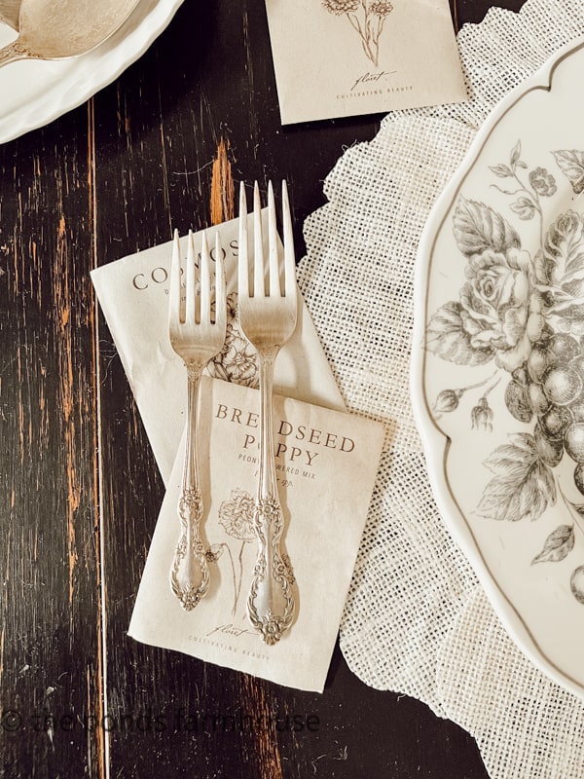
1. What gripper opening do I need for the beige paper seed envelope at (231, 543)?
Maybe 3.2 inches.
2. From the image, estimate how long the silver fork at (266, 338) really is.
Looks like 7.3 inches.
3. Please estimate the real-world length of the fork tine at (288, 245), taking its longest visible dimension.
Somewhere around 1.9 inches.
